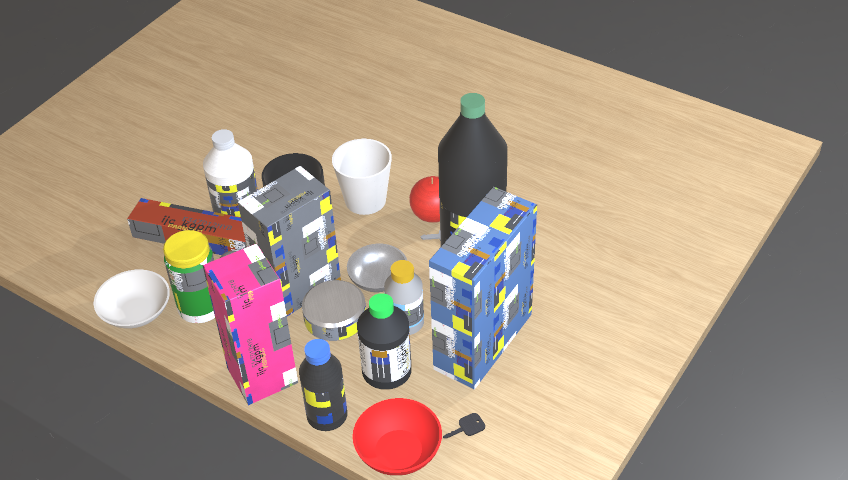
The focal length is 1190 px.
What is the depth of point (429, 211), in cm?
169.4
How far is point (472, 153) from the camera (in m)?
1.456
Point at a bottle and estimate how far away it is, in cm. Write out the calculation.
Pixel: (228, 173)
Edges: (221, 130), (238, 216)
Apparent span = √((238 − 221)² + (216 − 130)²) = 88 px
True span ≈ 13.1 cm
Depth = focal length × true span ÷ apparent span = 1190 × 13.1 ÷ 88 = 177.1 cm
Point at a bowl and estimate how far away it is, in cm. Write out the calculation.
Pixel: (132, 298)
Edges: (94, 299), (168, 299)
Apparent span = 168 − 94 = 74 px
True span ≈ 9.9 cm
Depth = focal length × true span ÷ apparent span = 1190 × 9.9 ÷ 74 = 159.2 cm
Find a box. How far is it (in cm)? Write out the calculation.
Pixel: (482, 286)
Edges: (475, 387), (485, 196)
Apparent span = √((485 − 475)² + (387 − 196)²) = 191 px
True span ≈ 24.7 cm
Depth = focal length × true span ÷ apparent span = 1190 × 24.7 ÷ 191 = 153.9 cm
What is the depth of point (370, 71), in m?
1.990
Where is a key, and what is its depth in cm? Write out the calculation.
Pixel: (468, 425)
Edges: (443, 437), (481, 420)
Apparent span = √((481 − 443)² + (437 − 420)²) = 42 px
True span ≈ 5.3 cm
Depth = focal length × true span ÷ apparent span = 1190 × 5.3 ÷ 42 = 150.2 cm
